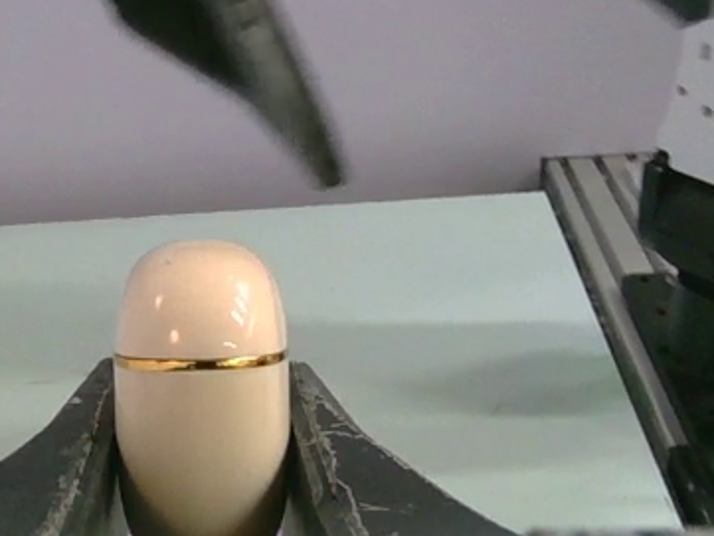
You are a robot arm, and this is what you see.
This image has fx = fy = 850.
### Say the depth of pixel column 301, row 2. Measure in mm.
The camera is 745 millimeters from pixel column 301, row 2.

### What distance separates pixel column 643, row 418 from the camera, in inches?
I'd estimate 21.2 inches.

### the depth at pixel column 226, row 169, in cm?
82.6 centimeters, roughly.

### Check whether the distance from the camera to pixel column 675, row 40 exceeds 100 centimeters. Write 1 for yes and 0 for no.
0

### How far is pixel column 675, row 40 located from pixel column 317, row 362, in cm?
Estimated: 43.7 centimeters.

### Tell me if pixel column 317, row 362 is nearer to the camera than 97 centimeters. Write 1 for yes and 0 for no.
1

